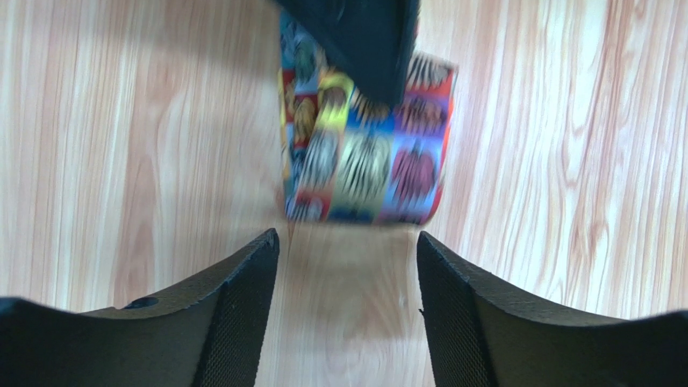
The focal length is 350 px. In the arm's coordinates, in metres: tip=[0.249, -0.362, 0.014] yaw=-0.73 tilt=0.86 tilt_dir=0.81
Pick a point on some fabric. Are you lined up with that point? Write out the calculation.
Fabric: at (364, 148)
Where the gripper would land if lowered straight down: (346, 239)
Gap right in the image ≈ 0.005 m
Gap up in the image ≈ 0.035 m
Image right, in the arm's axes = (cos(yaw), sin(yaw)) = (cos(-0.73), sin(-0.73)) = (0.745, -0.667)
Image up, in the arm's axes = (-sin(yaw), cos(yaw)) = (0.667, 0.745)
Move = gap right × image right + gap up × image up = 0.005 × (0.745, -0.667) + 0.035 × (0.667, 0.745) = (0.027, 0.023) m
New position = tip + move = (0.249, -0.362) + (0.027, 0.023) = (0.276, -0.339) m
Distance to move = √(0.027² + 0.023²) = 0.035 m
Lined up (within 0.02 m)? 0.035 ≥ 0.02, so no
